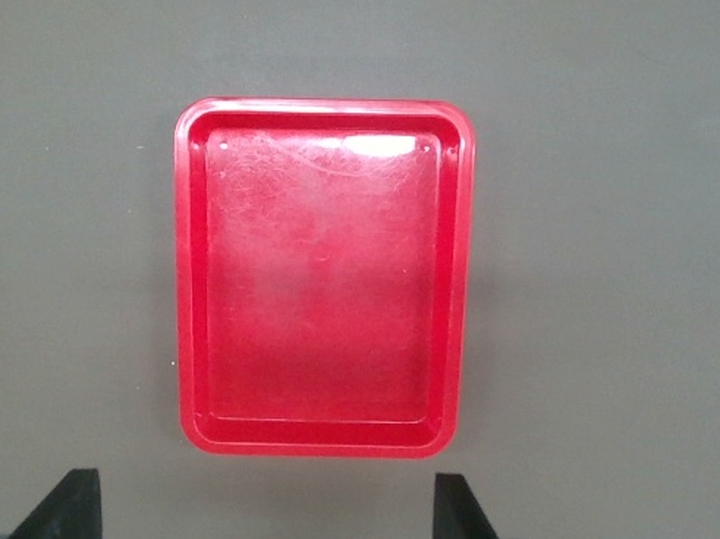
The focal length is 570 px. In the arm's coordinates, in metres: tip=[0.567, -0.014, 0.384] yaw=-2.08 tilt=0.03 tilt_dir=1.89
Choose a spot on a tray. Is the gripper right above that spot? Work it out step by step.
Tray: at (324, 292)
Spot straight below the gripper: (303, 285)
Offset right in the picture ≈ 0.020 m
Offset up in the picture ≈ -0.007 m
Picture right, in the arm's axes = (cos(yaw), sin(yaw)) = (cos(-2.08), sin(-2.08)) = (-0.487, -0.873)
Picture up, in the arm's axes = (-sin(yaw), cos(yaw)) = (0.873, -0.487)
Move = offset right · picture right + offset up · picture up = 0.020 · (-0.487, -0.873) + (-0.007) · (0.873, -0.487) = (-0.016, -0.014) m
Goal = tip + move = (0.567, -0.014) + (-0.016, -0.014) = (0.551, -0.028) m
Length of the move = √((-0.016)² + (-0.014)²) = 0.021 m
Lined up (within 0.02 m)? 0.021 ≥ 0.02, so no
